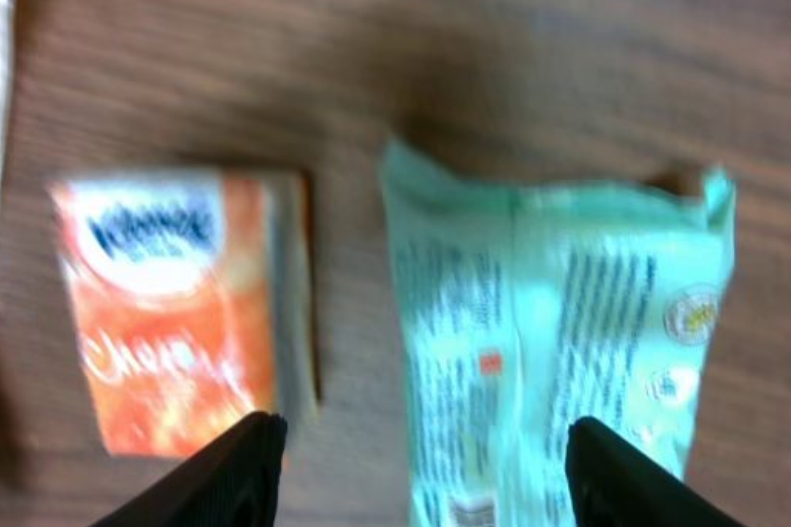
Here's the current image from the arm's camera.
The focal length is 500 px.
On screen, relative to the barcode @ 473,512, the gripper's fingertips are higher.
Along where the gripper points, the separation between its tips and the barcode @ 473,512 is 1.8 cm.
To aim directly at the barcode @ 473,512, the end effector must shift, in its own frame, down.
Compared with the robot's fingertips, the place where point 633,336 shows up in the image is higher.
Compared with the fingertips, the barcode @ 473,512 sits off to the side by 1.2 cm to the right.
